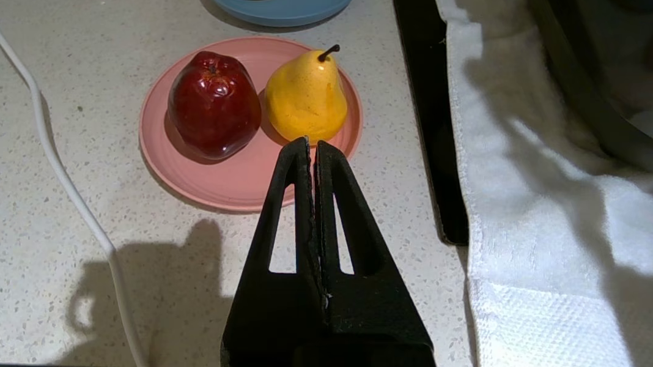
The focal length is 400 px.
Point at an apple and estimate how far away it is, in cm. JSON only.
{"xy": [214, 110], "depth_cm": 30.3}
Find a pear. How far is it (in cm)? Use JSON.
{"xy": [304, 92], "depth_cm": 31.6}
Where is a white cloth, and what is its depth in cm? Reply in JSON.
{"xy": [562, 205], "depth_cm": 33.0}
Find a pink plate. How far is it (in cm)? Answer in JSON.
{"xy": [225, 185], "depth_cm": 35.0}
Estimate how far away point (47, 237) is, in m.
0.33
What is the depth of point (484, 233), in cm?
31.6
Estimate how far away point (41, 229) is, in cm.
33.4
